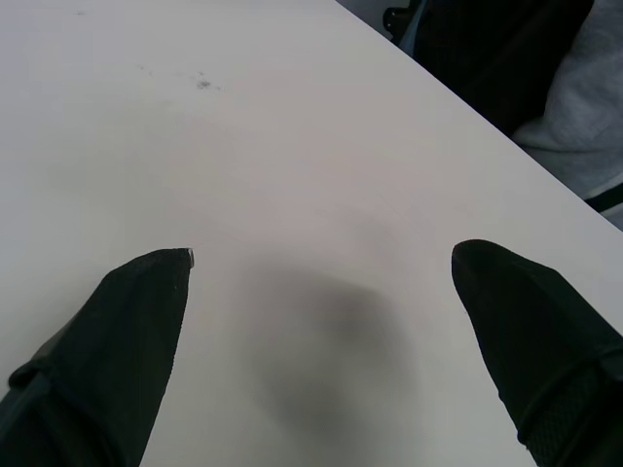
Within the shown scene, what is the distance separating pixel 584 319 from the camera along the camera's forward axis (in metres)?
0.06

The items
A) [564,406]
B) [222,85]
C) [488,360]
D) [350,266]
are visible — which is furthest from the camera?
[222,85]

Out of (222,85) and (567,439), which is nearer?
(567,439)

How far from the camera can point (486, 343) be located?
84mm

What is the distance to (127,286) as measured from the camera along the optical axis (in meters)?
0.07

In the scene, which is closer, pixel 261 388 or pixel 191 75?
pixel 261 388

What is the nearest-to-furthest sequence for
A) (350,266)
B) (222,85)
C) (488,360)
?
(488,360), (350,266), (222,85)

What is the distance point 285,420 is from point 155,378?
0.04 metres

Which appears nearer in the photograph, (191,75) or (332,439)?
(332,439)

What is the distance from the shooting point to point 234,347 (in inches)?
4.30

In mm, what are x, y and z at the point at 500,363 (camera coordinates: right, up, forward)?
(40, -27, 78)

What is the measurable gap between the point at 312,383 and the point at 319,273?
0.04m

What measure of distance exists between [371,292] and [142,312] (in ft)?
0.25

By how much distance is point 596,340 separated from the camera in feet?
0.20

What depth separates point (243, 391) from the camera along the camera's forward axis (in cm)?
10.2

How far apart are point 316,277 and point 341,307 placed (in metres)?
0.01

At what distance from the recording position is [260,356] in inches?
4.31

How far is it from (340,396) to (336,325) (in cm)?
2.2

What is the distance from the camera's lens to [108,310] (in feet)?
0.21

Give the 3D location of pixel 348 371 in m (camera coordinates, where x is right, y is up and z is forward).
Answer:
(0.012, -0.039, 0.109)

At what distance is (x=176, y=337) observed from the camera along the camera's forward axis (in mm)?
92

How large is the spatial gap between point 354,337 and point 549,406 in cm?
5.8

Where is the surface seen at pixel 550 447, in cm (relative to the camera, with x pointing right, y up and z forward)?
(4.2, -3.7, 6.5)
